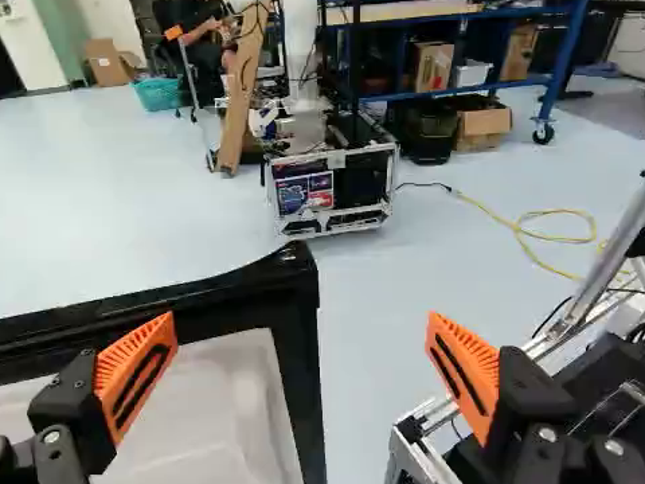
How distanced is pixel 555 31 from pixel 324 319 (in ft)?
8.70

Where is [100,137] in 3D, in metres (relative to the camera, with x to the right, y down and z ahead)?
(-2.159, -1.011, 2.972)

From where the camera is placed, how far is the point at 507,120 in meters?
2.30

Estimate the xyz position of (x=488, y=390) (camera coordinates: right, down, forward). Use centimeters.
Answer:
(6.3, 5.7, 12.5)

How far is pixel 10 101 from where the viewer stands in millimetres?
4648

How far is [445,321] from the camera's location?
16.5 centimetres

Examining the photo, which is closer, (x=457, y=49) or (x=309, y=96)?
(x=309, y=96)

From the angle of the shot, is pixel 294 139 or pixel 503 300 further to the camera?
pixel 294 139

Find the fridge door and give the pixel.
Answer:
(204, 453)

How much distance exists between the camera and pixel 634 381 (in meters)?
0.43

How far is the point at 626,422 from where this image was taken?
388 mm

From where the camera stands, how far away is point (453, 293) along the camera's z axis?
1.28 m

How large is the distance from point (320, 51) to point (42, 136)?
10.967ft

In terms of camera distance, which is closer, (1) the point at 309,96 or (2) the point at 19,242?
(1) the point at 309,96

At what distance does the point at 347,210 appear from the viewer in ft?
4.91

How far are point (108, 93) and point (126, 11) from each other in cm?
145.0

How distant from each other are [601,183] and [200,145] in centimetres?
279.0

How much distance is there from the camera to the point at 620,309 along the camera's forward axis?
510 mm
